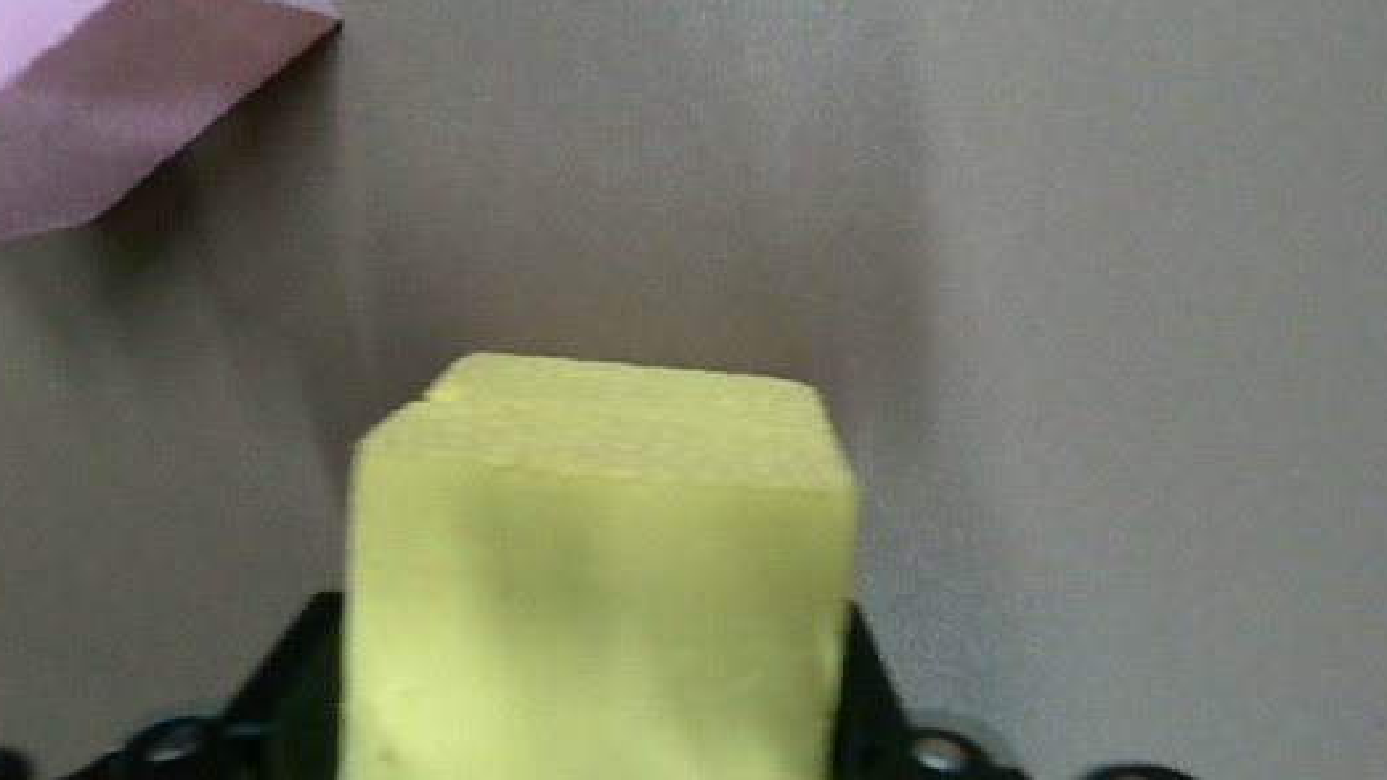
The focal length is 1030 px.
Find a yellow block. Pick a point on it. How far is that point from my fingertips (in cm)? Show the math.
Where the fingertips would meet: at (585, 673), depth: about 16.4 cm
Yellow block: at (598, 579), depth: about 12.0 cm
Forward = object depth - fingertip depth = 12.0 - 16.4 = -4.4 cm
Right of the fingertips: about 0.4 cm
Down from the fingertips: about -2.8 cm
Total distance = sqrt(forward^2 + right^2 + down^2) = sqrt((-4.4)^2 + 0.4^2 + (-2.8)^2) = 5.2 cm
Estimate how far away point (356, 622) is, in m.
0.123
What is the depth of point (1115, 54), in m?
0.164
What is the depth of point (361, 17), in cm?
17.1
